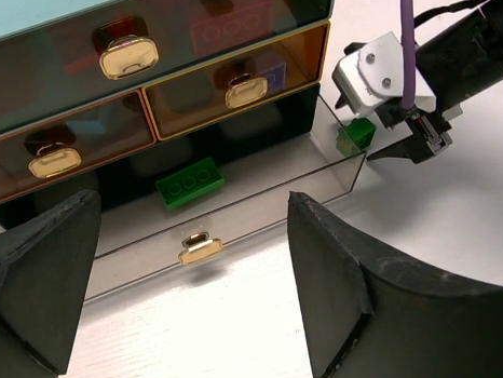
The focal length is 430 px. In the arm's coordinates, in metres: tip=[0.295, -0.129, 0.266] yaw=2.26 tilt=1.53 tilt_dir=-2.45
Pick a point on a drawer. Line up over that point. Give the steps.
Drawer: pixel (7, 167)
Where the gripper would land: (223, 356)
Error right in the picture ≈ -0.166 m
Error up in the picture ≈ 0.115 m
Picture right, in the arm's axes = (cos(yaw), sin(yaw)) = (cos(2.26), sin(2.26)) = (-0.636, 0.772)
Picture up, in the arm's axes = (-sin(yaw), cos(yaw)) = (-0.772, -0.636)
Move = error right × picture right + error up × picture up = -0.166 × (-0.636, 0.772) + 0.115 × (-0.772, -0.636) = (0.017, -0.201) m
New position = tip + move = (0.295, -0.129) + (0.017, -0.201) = (0.312, -0.330) m
Distance to move = √(0.017² + (-0.201)²) = 0.202 m
Lined up to begin with (within 0.02 m)? 0.202 ≥ 0.02, so no
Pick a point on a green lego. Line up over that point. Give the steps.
Green lego: pixel (189, 184)
Where the gripper would land: (223, 356)
Error right in the picture ≈ -0.032 m
Error up in the picture ≈ 0.159 m
Picture right, in the arm's axes = (cos(yaw), sin(yaw)) = (cos(2.26), sin(2.26)) = (-0.636, 0.772)
Picture up, in the arm's axes = (-sin(yaw), cos(yaw)) = (-0.772, -0.636)
Move = error right × picture right + error up × picture up = -0.032 × (-0.636, 0.772) + 0.159 × (-0.772, -0.636) = (-0.102, -0.126) m
New position = tip + move = (0.295, -0.129) + (-0.102, -0.126) = (0.193, -0.255) m
Distance to move = √((-0.102)² + (-0.126)²) = 0.162 m
Lined up to begin with (within 0.02 m)? 0.162 ≥ 0.02, so no
